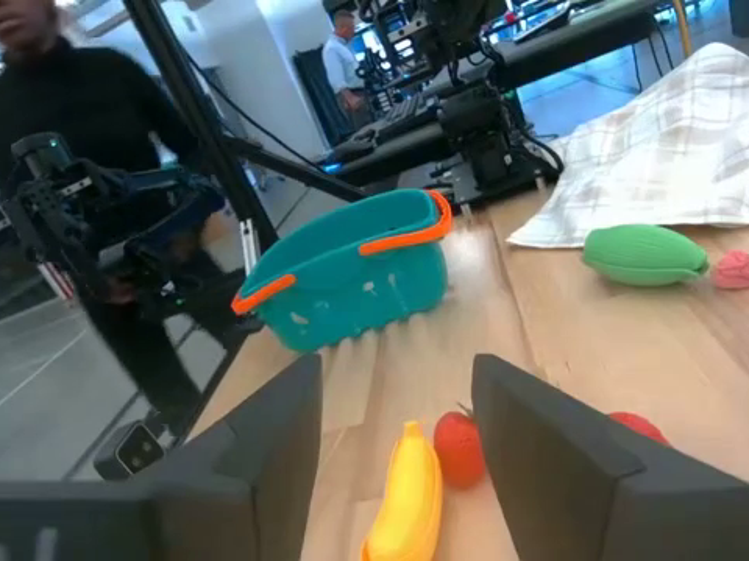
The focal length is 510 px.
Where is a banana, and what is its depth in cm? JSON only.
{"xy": [414, 513], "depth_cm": 26.4}
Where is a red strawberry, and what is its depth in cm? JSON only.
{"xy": [456, 433], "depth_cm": 30.3}
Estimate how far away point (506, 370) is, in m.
0.095
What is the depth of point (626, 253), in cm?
40.1
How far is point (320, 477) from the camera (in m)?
0.364
